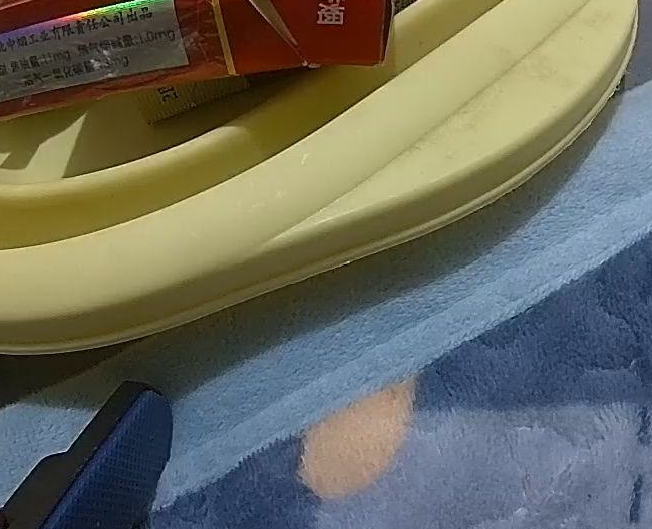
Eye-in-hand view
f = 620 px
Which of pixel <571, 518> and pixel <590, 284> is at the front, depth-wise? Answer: Pixel <571, 518>
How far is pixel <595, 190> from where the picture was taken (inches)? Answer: About 5.1 in
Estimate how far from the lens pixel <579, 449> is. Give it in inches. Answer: About 3.7 in
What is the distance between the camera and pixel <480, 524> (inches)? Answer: About 3.6 in
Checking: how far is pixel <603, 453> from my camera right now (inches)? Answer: About 3.7 in
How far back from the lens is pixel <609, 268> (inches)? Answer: About 4.7 in
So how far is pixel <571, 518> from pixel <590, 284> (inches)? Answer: About 1.9 in
